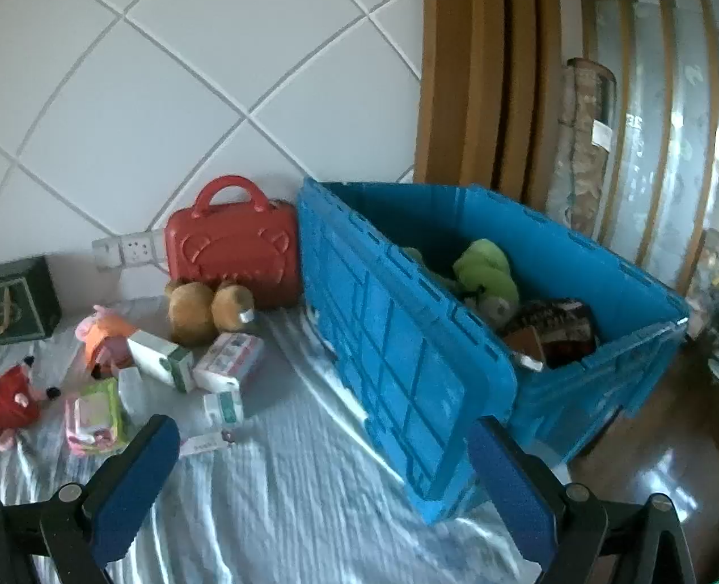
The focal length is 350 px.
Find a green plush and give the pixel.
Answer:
(487, 269)

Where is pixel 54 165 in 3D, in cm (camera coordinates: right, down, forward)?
(-64.2, -29.4, 50.0)

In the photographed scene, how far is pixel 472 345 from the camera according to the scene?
21.9 centimetres

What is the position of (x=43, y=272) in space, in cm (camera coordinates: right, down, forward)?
(-76.6, -6.7, 59.5)

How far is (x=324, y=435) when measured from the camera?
48.8cm

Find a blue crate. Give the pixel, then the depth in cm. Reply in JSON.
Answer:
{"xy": [445, 382], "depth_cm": 22.9}

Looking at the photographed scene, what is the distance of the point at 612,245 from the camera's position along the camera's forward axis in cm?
99.7

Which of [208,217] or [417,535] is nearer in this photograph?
[417,535]

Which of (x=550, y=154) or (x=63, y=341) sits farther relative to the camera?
(x=550, y=154)

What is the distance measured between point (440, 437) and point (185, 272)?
0.596 m

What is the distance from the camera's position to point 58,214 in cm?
55.4

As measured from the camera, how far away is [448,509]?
0.282m

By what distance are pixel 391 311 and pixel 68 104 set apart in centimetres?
76.9

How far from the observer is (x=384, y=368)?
0.328 m

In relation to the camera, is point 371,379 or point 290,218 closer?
point 371,379

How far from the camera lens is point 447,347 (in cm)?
23.1

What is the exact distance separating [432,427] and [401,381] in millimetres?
54

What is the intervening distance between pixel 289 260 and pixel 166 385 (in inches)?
14.49

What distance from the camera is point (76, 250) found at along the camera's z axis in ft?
2.025
